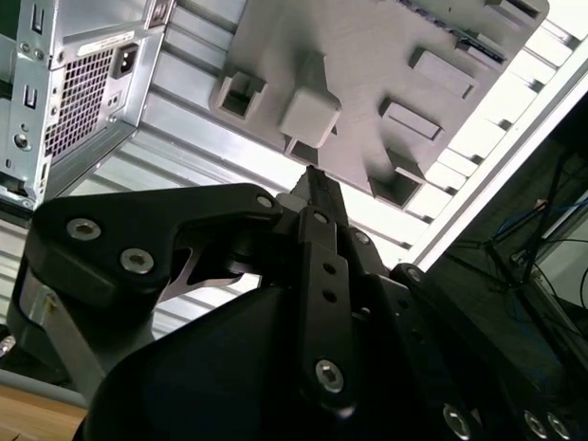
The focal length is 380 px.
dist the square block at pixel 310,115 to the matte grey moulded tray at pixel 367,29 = 150 millimetres
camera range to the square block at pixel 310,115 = 204 millimetres
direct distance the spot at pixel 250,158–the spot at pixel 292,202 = 253 millimetres
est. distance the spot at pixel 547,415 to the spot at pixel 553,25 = 339 millimetres
